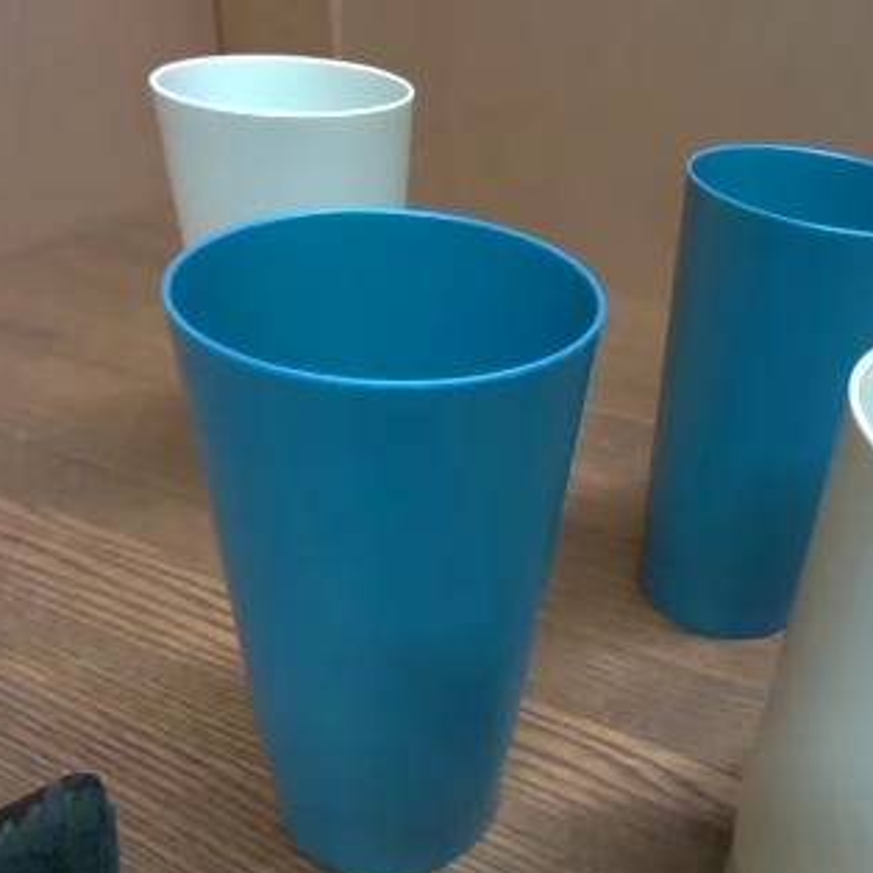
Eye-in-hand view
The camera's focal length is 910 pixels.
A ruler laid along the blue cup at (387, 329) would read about 16.5 centimeters.
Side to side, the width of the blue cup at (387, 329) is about 7.4 centimeters.
